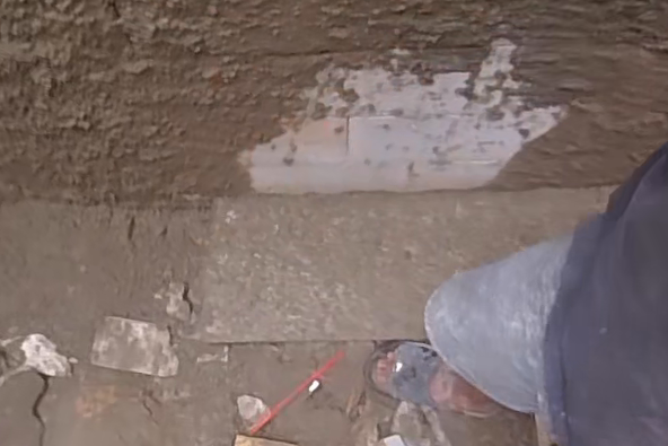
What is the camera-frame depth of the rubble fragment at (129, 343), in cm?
134.8
